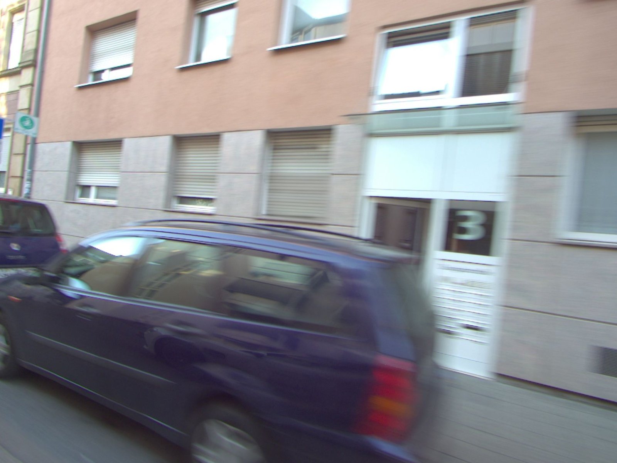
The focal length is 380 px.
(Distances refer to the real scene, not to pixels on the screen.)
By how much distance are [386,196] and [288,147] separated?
6.33 feet

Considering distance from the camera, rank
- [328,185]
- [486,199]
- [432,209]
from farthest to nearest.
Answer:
[328,185] → [432,209] → [486,199]

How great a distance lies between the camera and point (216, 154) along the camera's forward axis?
710 centimetres

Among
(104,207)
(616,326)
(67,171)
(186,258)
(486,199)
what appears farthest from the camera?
(67,171)

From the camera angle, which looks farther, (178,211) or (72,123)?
(72,123)

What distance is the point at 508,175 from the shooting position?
4758mm

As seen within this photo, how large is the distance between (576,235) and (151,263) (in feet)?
15.2

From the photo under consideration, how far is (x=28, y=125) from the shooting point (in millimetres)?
7748

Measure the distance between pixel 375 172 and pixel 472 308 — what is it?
216 cm

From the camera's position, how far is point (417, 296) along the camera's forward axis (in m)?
2.13

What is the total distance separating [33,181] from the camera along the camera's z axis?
972cm

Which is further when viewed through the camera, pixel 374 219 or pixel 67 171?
pixel 67 171

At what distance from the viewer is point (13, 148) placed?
33.9 feet

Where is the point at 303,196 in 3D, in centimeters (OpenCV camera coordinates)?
(-9, -55, 623)

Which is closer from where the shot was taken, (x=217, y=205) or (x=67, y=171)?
(x=217, y=205)

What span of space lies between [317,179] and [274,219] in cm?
92

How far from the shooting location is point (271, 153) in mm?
6524

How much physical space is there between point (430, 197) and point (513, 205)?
958 millimetres

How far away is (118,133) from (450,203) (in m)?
6.91

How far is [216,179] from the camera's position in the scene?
7074 millimetres

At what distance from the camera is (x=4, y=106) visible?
11.0 meters

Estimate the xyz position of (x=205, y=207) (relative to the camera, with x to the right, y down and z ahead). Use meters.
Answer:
(-1.99, -0.44, 7.25)

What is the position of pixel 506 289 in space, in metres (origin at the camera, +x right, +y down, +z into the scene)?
(2.33, 0.67, 4.64)
